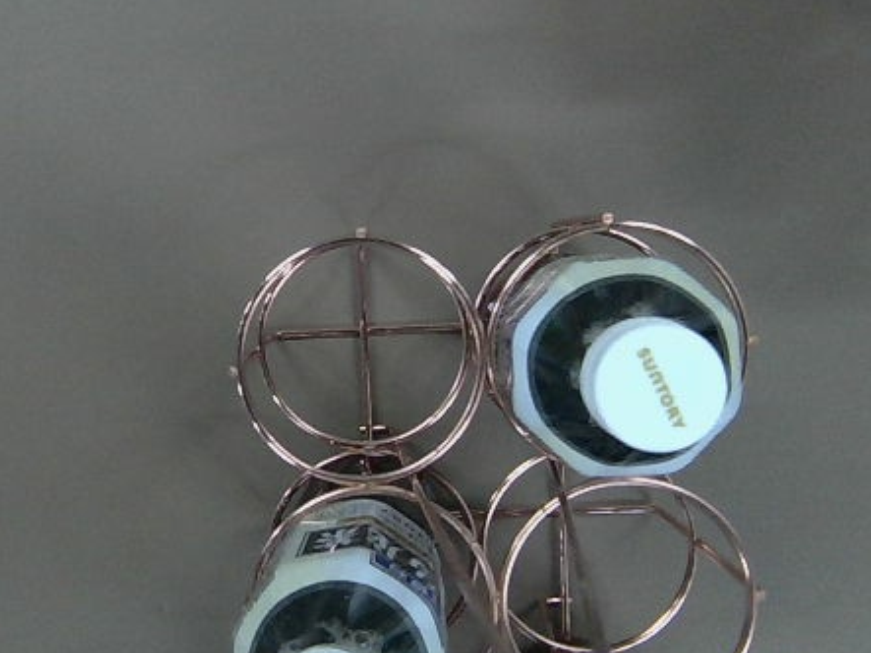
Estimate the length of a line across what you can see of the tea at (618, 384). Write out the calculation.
Actual span ≈ 6.7 cm
Edge pixels: (618, 258), (618, 474)
Span in the image = 474 - 258 = 216 px
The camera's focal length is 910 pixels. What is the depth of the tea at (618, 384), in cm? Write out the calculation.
Distance = focal length * actual span / span in the image = 910 * 6.7 / 216 = 28.2 cm
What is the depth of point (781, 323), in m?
0.43
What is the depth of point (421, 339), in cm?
44.7
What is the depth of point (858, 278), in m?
0.42
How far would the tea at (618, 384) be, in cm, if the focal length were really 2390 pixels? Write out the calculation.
Distance = focal length * actual span / span in the image = 2390 * 6.7 / 216 = 74.1 cm
